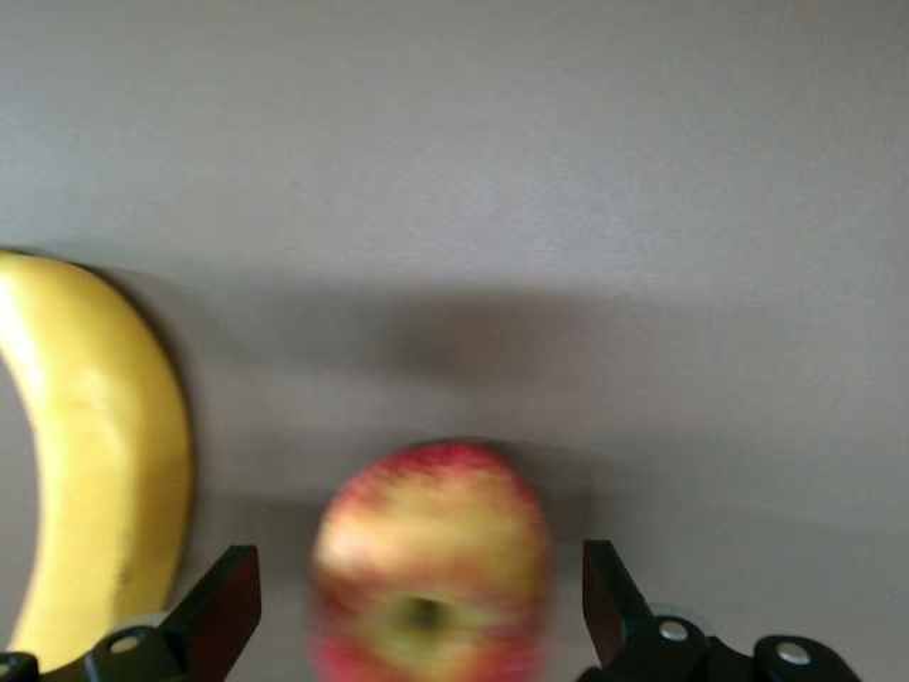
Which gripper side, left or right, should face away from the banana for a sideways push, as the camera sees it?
right
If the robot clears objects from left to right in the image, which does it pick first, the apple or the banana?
the banana
